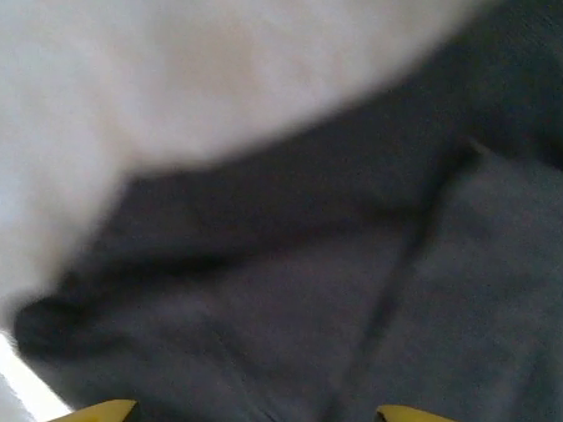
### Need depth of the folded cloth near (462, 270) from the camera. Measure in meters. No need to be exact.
~0.20 m

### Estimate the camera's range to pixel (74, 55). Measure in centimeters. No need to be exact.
~15 cm

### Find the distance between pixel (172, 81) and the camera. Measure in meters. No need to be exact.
~0.16 m

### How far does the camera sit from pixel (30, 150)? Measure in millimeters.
~155 mm

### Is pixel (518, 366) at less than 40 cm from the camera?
yes

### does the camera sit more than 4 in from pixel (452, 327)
yes

